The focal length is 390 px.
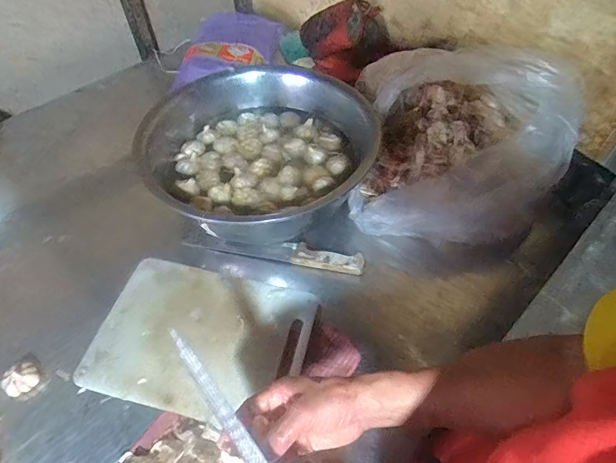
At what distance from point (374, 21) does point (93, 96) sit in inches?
31.05

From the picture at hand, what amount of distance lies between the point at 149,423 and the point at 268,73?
2.298 ft

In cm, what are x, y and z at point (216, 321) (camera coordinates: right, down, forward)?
(-15.4, 15.2, 66.4)

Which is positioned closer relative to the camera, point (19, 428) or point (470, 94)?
point (19, 428)

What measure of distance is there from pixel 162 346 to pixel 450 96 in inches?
27.97

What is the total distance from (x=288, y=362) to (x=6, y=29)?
1.112 meters

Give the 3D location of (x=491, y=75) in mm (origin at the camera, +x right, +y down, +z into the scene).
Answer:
(357, -304, 769)

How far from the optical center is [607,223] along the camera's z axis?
1.624 meters

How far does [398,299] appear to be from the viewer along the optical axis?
0.696m

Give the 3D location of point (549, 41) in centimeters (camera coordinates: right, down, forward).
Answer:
(49.7, -39.1, 81.3)

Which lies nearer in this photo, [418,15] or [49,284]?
[49,284]

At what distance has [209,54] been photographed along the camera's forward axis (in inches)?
42.08

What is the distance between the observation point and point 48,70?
1119 mm

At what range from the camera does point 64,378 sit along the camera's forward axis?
631mm

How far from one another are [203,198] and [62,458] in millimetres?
452

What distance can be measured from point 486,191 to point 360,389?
46.7 cm

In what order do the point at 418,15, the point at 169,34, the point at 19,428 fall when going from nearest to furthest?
the point at 19,428 < the point at 418,15 < the point at 169,34

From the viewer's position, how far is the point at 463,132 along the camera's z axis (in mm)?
749

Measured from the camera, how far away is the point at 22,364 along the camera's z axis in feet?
2.007

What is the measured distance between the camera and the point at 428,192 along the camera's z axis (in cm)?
71.4

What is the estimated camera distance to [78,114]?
3.502ft

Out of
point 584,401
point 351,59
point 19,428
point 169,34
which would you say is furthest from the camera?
point 169,34

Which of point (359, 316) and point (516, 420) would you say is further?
point (359, 316)
